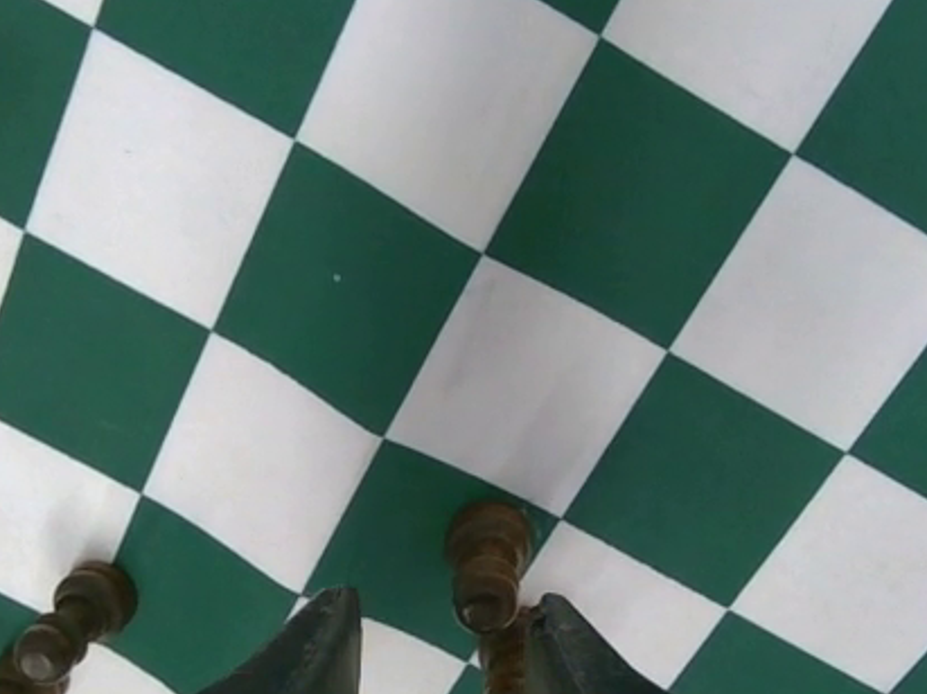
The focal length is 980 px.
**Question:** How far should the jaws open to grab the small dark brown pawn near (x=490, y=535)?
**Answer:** About 1.3 cm.

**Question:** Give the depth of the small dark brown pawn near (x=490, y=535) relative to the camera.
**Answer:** About 17.5 cm.

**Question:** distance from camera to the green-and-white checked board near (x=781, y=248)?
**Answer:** About 16.0 cm.

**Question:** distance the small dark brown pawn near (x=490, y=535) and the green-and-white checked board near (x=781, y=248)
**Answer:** About 6.9 cm.

